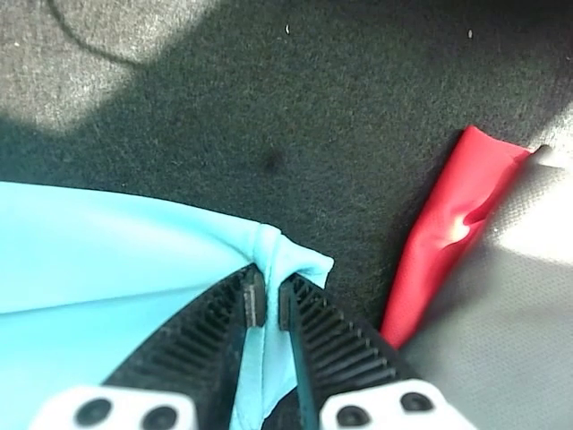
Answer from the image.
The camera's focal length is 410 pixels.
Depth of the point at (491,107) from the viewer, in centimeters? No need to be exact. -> 17 cm
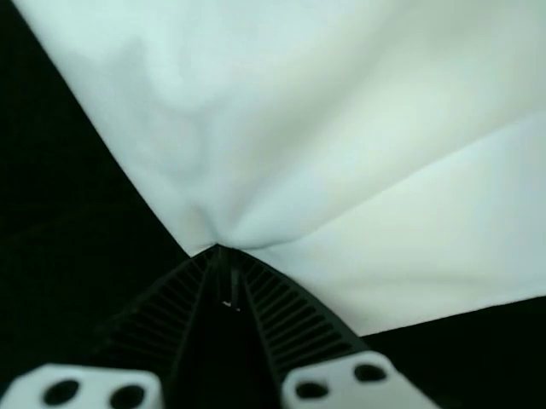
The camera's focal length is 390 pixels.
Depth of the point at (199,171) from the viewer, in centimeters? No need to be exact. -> 14 cm
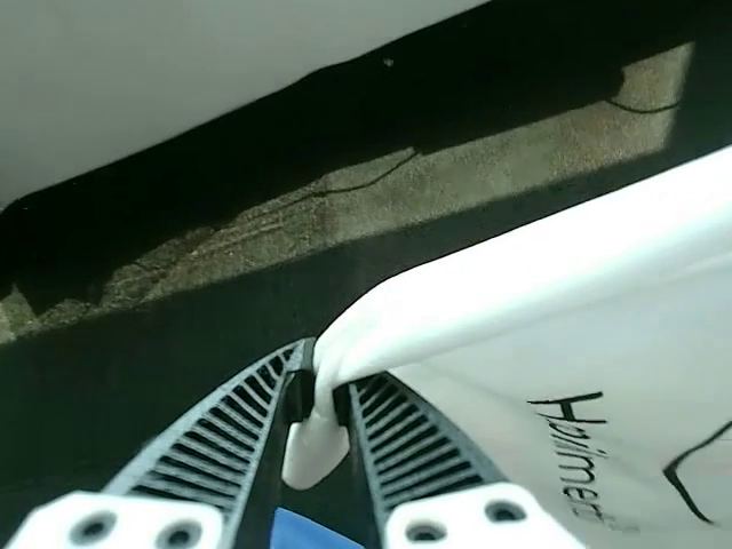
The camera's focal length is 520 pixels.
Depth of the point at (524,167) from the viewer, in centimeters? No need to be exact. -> 38 cm
